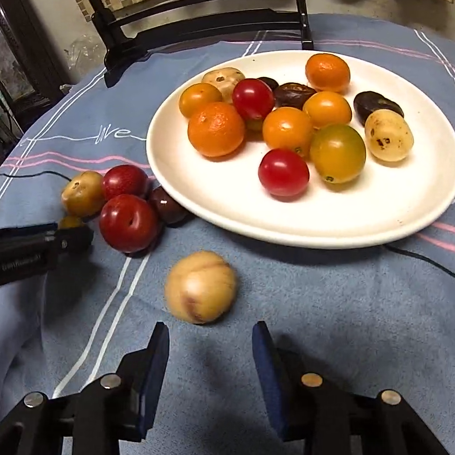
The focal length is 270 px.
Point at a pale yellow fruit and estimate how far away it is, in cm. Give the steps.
Pixel: (201, 287)
Edge pixels: (192, 323), (210, 251)
Apparent span = sqrt((210 - 192)^2 + (323 - 251)^2) = 74 px
Actual span ≈ 4.0 cm
Distance = focal length * actual span / apparent span = 270 * 4.0 / 74 = 14.6 cm
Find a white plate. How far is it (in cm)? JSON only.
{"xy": [414, 203], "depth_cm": 13.6}
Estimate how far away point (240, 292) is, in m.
0.158
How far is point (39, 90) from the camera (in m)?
1.048
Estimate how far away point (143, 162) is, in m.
0.234
